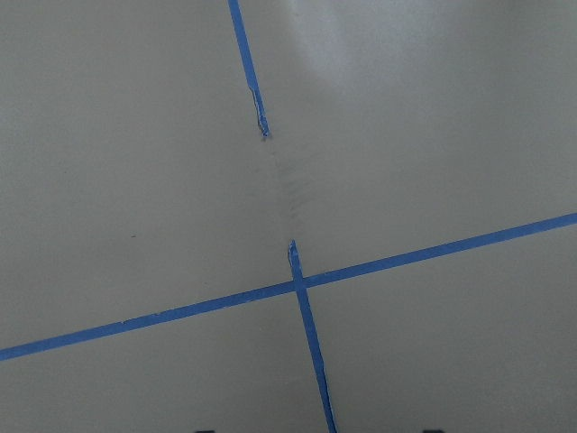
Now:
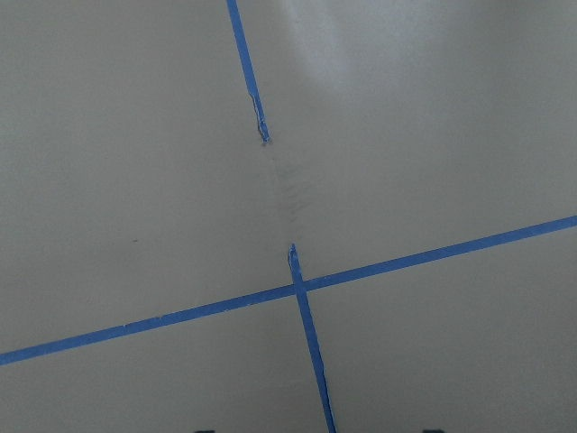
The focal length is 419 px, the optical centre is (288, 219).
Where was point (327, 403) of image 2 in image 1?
[327, 401]
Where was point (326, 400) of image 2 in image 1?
[326, 397]
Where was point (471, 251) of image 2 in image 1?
[473, 247]
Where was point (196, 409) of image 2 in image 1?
[195, 406]
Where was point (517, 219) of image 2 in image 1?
[520, 216]
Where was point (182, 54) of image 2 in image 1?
[181, 47]
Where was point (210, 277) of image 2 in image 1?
[209, 273]
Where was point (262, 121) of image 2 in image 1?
[262, 115]
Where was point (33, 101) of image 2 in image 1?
[30, 95]
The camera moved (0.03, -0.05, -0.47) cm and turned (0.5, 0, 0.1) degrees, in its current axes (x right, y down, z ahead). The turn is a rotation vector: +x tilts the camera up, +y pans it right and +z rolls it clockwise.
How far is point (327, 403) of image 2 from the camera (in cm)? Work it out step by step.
In image 1: (327, 401)
Lens distortion: small
Without the rotation = (327, 401) rotated by (-0.5, 0, -0.1) degrees = (327, 405)
Shift in y = 405 - 403 = 2 px, too small to triangulate
Depth ≈ 38.4 cm
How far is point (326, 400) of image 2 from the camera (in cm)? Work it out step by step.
In image 1: (326, 397)
Lens distortion: small
Without the rotation = (326, 397) rotated by (-0.5, 0, -0.1) degrees = (326, 401)
Shift in y = 401 - 400 = 1 px, too small to triangulate
Depth ≈ 38.4 cm
